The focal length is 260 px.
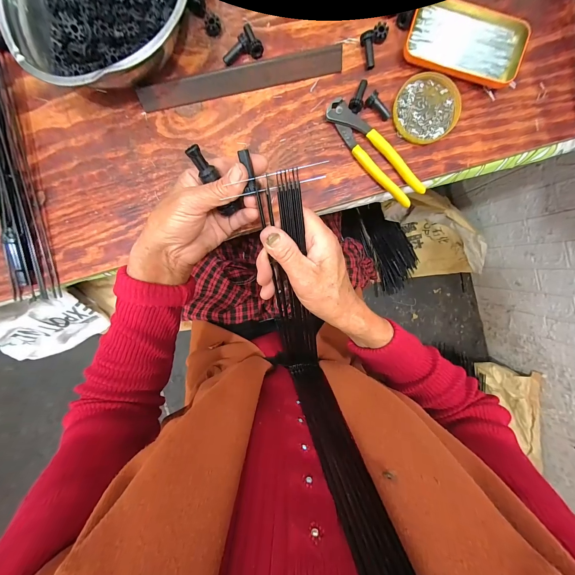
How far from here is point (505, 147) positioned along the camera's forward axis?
0.351 metres

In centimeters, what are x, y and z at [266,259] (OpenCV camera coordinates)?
(-2.1, -2.8, 25.9)

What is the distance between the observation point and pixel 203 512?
0.435 feet

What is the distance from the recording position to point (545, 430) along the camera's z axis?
927 mm

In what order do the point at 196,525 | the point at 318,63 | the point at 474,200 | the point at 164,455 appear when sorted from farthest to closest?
1. the point at 474,200
2. the point at 318,63
3. the point at 164,455
4. the point at 196,525

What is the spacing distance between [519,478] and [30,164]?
0.658 m

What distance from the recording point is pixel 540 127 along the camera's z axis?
0.352m

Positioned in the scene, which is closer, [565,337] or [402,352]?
[402,352]

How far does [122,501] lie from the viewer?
13.9cm

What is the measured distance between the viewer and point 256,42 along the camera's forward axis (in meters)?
0.326

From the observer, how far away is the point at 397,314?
1.132m

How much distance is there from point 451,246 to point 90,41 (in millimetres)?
1143

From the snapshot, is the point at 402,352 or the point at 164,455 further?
the point at 402,352

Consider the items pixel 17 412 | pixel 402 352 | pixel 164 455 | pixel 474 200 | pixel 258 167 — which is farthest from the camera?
pixel 17 412

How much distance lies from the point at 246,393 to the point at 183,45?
0.438 metres

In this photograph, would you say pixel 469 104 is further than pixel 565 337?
No

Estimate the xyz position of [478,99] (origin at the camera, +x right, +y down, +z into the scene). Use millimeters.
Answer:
(256, -253, 346)

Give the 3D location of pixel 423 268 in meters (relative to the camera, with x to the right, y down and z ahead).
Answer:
(0.574, -0.079, 1.088)

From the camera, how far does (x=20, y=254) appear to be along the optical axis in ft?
1.150

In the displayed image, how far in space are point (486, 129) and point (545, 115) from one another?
87 mm

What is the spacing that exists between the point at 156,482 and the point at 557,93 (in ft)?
1.976

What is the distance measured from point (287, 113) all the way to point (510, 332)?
3.730ft

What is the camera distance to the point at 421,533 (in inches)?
5.01
